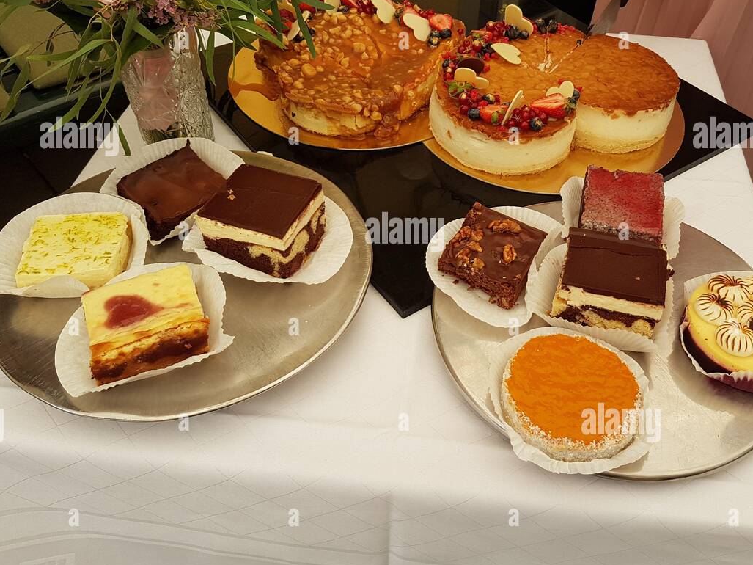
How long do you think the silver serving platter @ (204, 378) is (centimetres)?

24.1

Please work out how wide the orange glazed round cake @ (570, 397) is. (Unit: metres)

0.086

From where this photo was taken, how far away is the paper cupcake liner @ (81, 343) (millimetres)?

583

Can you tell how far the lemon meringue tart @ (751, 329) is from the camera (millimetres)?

568

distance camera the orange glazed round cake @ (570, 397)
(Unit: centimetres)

54.6

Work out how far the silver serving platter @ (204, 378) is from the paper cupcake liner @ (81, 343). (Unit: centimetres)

8.2

